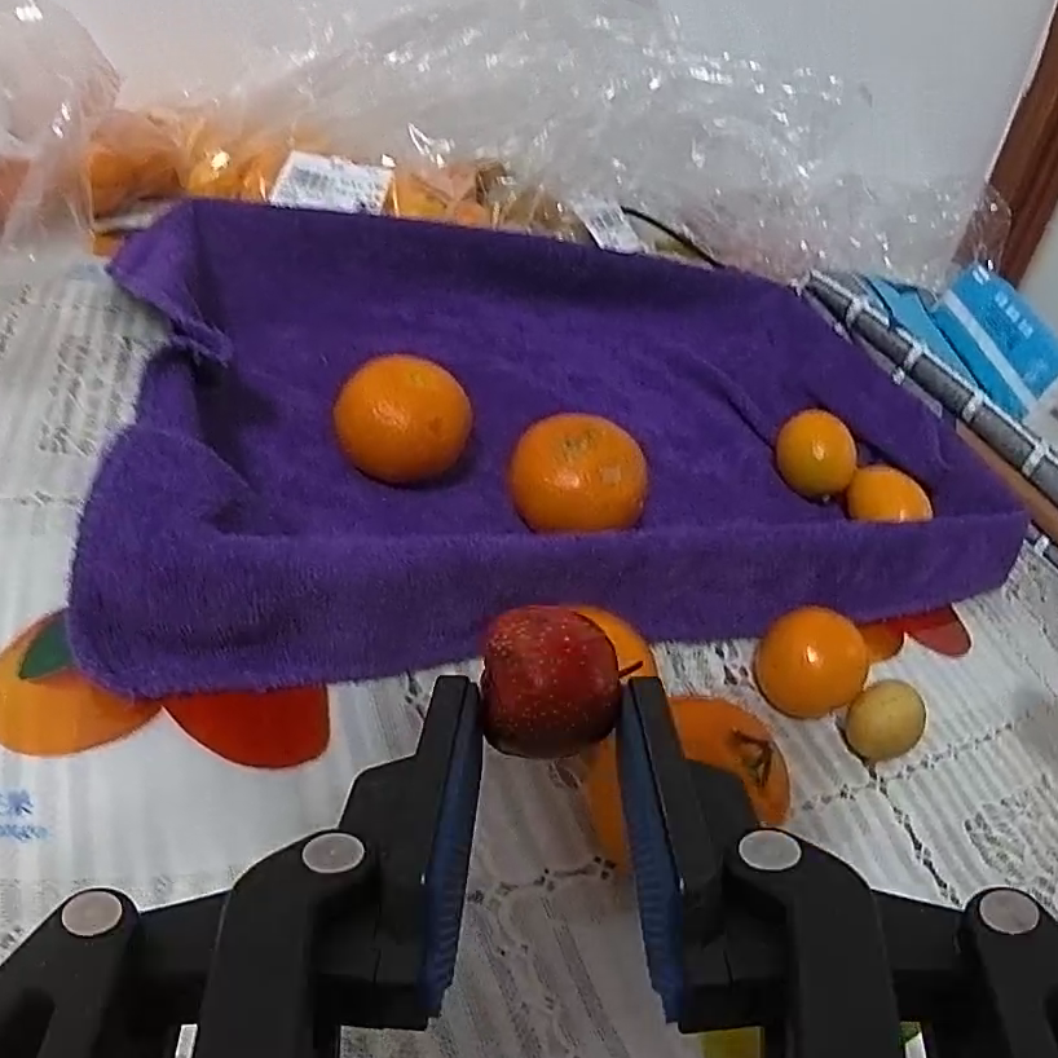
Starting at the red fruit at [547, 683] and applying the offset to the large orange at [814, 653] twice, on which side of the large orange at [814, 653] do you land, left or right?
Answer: right
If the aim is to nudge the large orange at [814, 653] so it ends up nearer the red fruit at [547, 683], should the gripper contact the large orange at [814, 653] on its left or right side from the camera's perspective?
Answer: right
